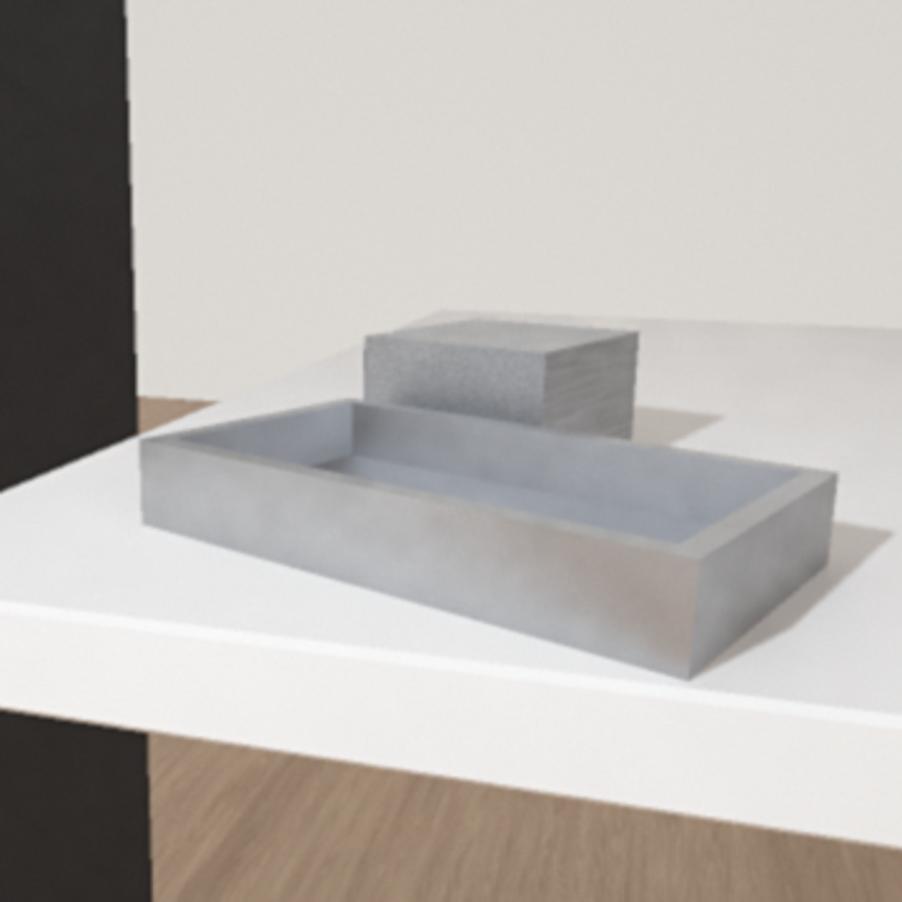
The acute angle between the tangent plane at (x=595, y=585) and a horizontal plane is 90°.
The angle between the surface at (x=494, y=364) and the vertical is 0°.
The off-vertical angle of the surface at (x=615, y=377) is 0°.
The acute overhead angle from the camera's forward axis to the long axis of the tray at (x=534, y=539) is 57°.
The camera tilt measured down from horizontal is 13°.
